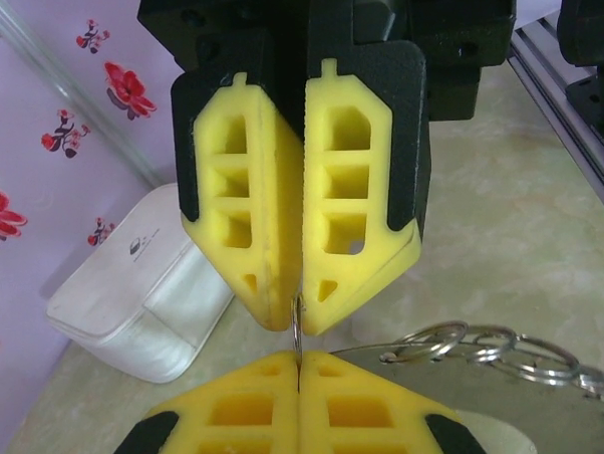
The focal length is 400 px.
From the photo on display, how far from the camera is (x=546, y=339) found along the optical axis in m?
0.266

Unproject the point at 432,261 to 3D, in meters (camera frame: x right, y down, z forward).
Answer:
(0.119, 0.032, 0.362)

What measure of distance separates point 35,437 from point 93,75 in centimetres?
60.9

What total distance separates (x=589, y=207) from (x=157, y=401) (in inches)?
17.60

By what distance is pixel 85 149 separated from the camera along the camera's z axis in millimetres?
761

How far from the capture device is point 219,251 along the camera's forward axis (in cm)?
10.4

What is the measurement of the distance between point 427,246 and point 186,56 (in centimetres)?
31.0

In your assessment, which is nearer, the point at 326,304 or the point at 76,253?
the point at 326,304

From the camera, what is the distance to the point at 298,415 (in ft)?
0.210

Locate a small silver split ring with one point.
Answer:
(297,332)

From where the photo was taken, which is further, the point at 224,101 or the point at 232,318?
the point at 232,318

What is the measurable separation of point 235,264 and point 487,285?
0.898 ft

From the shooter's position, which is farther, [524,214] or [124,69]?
[124,69]

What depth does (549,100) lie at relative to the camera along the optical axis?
0.441m

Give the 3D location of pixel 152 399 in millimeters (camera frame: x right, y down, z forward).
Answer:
(-163, 186, 422)

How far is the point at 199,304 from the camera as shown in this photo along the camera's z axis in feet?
1.426

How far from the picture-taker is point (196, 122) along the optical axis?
0.101 meters

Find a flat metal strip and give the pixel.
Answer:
[516,406]

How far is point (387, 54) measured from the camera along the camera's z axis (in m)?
0.082
